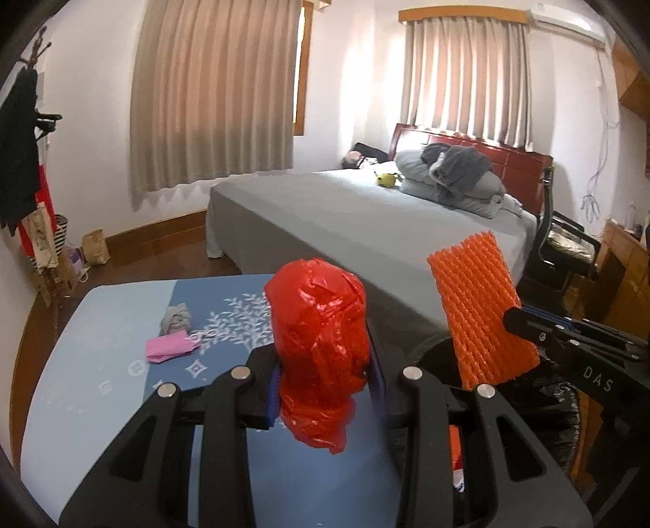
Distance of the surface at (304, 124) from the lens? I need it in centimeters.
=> Around 235.2 centimeters
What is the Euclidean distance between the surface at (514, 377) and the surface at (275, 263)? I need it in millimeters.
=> Around 998 millimeters
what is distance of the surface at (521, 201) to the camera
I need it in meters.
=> Around 1.690 meters
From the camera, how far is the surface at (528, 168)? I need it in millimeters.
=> Around 1563 millimeters
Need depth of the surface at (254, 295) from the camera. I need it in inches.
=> Around 18.0 inches
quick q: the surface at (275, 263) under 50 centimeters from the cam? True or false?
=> False
